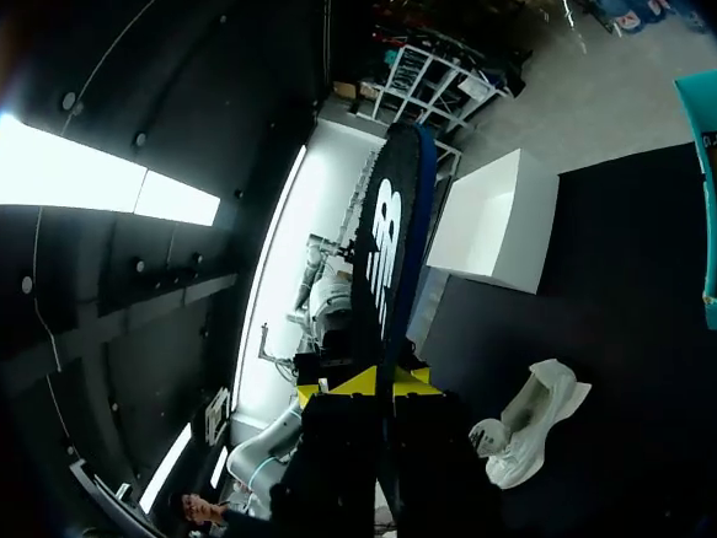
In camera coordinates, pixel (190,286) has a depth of 2958 mm.
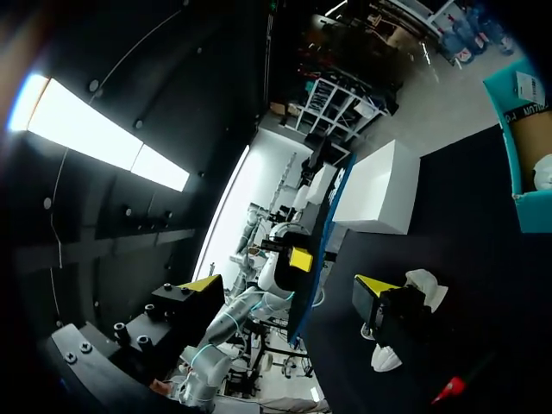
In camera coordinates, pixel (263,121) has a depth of 4869 mm.
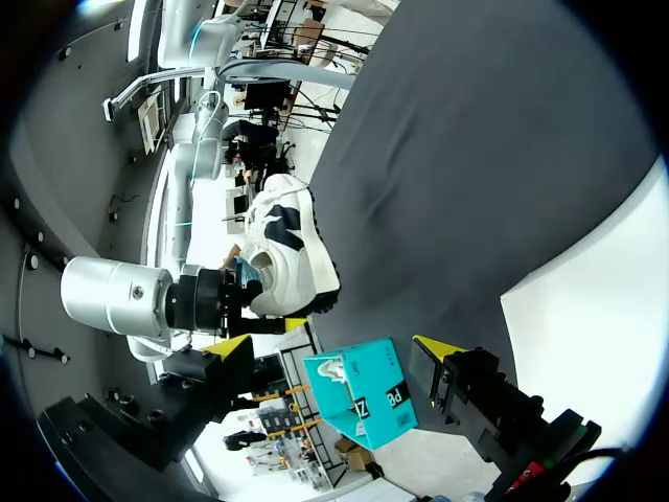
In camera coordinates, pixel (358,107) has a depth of 537 mm.
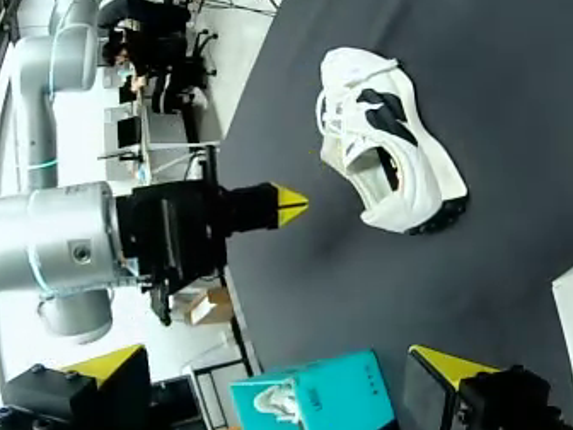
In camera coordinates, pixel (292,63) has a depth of 666 mm.
